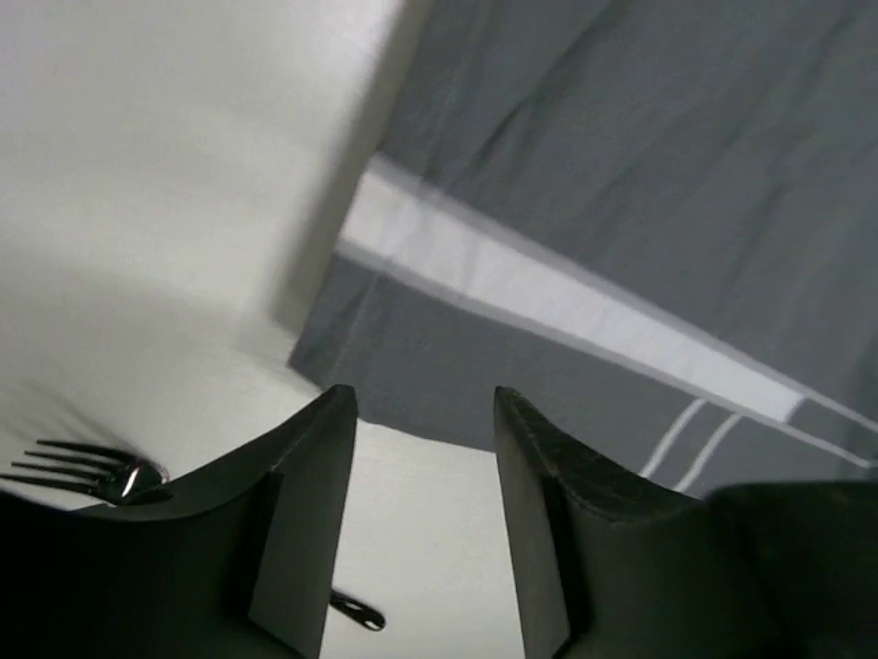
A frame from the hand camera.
the fork at (114, 477) range from camera = 0.21 metres
the fork at (114, 477) horizontal side vs hand = Left
